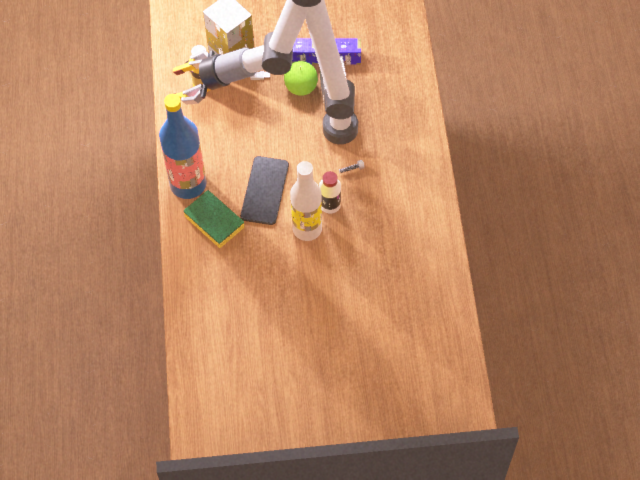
Between the sponge at (214, 218) and the spot at pixel (586, 277), the more distant from the lens is the spot at pixel (586, 277).
The straight-line distance between the bottle at (306, 204) and the sponge at (214, 218) is 0.7 feet.
distance from the box at (228, 27) to the spot at pixel (586, 277) is roughly 4.4 feet
